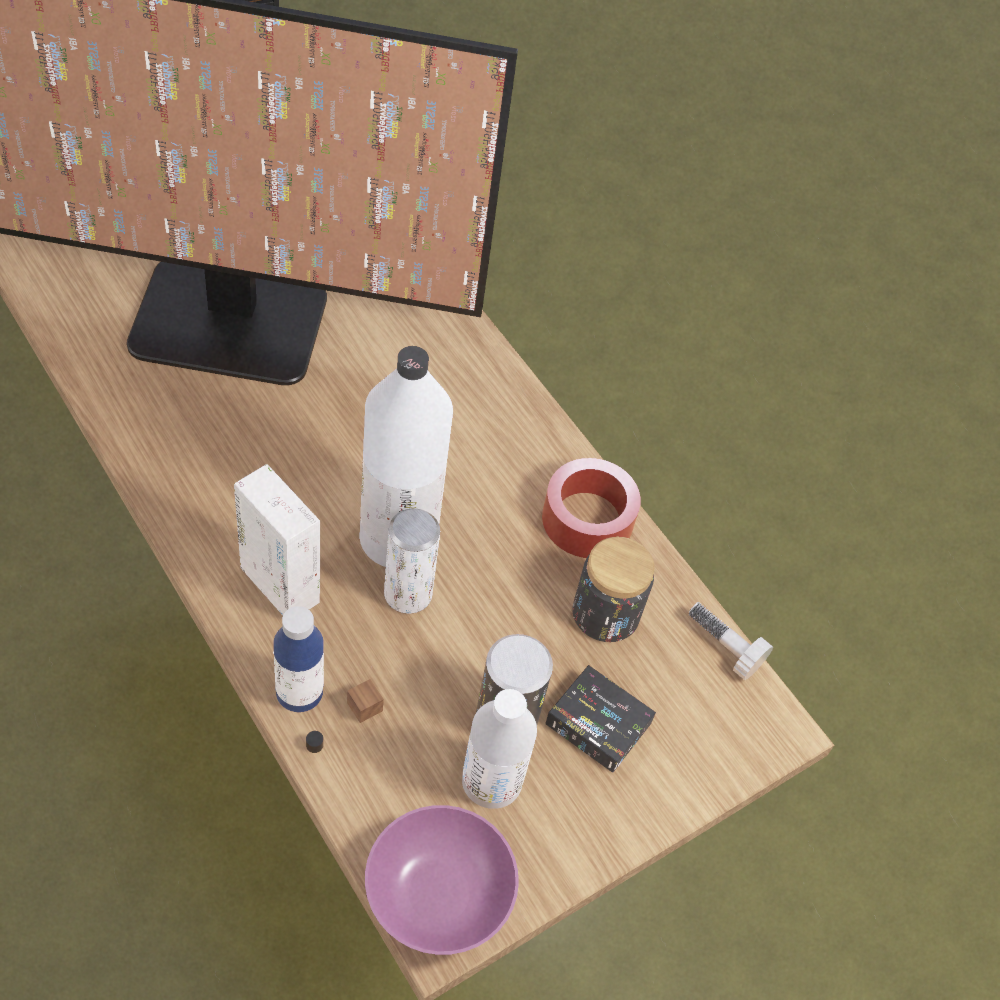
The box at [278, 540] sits 4.7ft from the camera.
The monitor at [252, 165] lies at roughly 5.1ft from the camera.
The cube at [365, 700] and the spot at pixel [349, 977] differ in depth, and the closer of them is the cube at [365, 700].
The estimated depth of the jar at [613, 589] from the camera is 4.9ft.
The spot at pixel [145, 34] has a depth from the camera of 4.7ft.
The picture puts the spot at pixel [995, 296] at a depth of 10.0ft.
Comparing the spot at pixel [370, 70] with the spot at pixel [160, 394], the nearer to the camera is the spot at pixel [370, 70].
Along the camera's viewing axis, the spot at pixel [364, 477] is 5.0ft out.
